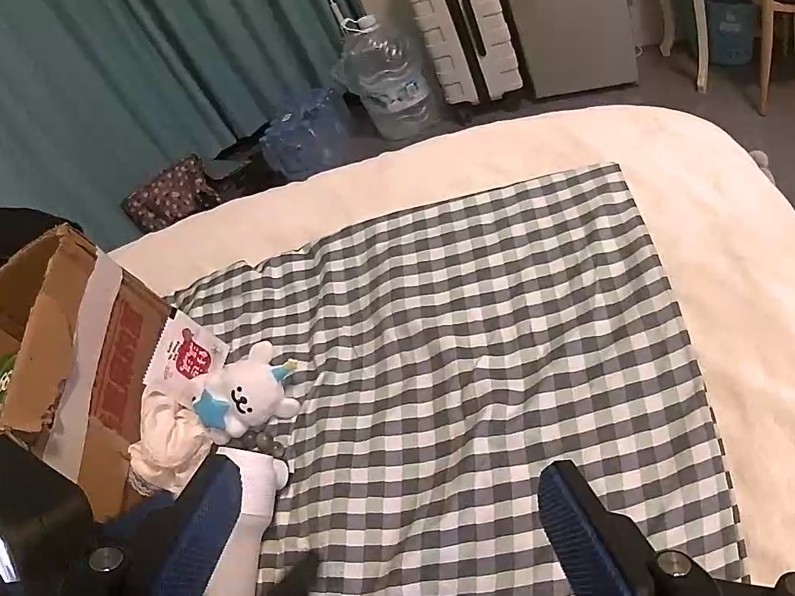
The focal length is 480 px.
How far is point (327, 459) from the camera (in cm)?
29.1
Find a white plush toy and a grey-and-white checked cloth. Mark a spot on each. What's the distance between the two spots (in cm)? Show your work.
White plush toy: pixel (241, 394), depth ≈ 29.9 cm
Grey-and-white checked cloth: pixel (485, 337), depth ≈ 29.7 cm
Gap in the image plane ≈ 15.9 cm
Depth gap = 29.9 − 29.7 = 0.2 cm
Straight-line distance = √(gap in the image plane² + depth gap²) = √(15.9² + 0.2²) = 15.9 cm
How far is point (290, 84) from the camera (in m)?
1.903
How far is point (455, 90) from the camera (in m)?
1.467
